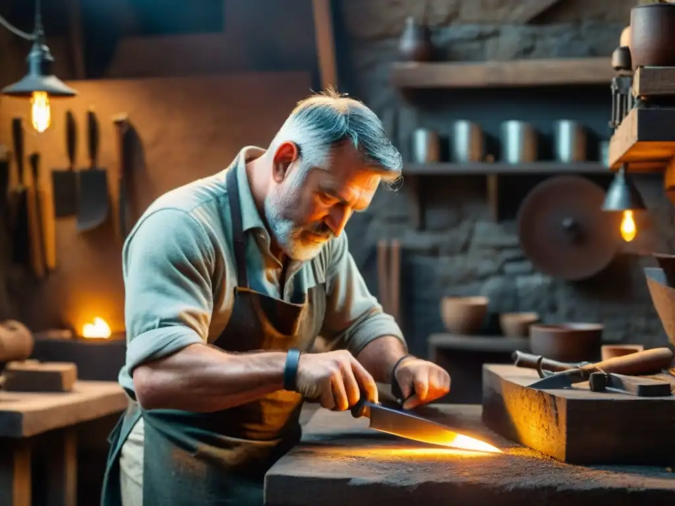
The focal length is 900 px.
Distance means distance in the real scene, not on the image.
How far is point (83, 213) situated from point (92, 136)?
1.75ft

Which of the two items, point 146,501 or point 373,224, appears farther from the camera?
point 373,224

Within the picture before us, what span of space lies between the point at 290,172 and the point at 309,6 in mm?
3823

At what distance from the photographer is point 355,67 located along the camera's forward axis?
613 centimetres

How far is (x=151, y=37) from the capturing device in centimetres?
630

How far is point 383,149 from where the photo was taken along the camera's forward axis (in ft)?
8.19

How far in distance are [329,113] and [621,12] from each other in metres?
4.07

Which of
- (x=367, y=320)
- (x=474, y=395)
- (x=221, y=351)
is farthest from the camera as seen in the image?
(x=474, y=395)

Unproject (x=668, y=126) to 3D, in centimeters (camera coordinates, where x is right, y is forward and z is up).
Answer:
(84, 228, 32)

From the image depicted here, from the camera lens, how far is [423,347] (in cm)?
608

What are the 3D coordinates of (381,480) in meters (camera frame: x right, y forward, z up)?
(0.10, 2.06, -0.52)

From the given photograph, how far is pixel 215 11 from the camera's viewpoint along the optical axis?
21.2 feet

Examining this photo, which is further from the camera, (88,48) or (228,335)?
(88,48)

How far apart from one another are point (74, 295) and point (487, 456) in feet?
15.0

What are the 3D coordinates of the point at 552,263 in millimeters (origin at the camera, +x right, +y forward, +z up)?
(1401, 5832, -67)

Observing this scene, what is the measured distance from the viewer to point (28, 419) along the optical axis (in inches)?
146

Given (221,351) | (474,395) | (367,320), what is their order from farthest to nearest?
(474,395) → (367,320) → (221,351)

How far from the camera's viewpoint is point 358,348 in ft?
9.78

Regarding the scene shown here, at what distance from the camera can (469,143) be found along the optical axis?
5.74m

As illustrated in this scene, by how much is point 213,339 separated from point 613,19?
14.2 feet

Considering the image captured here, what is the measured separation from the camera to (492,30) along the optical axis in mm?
5992

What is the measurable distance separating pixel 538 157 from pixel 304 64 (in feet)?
5.58

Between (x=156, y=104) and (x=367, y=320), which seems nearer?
(x=367, y=320)
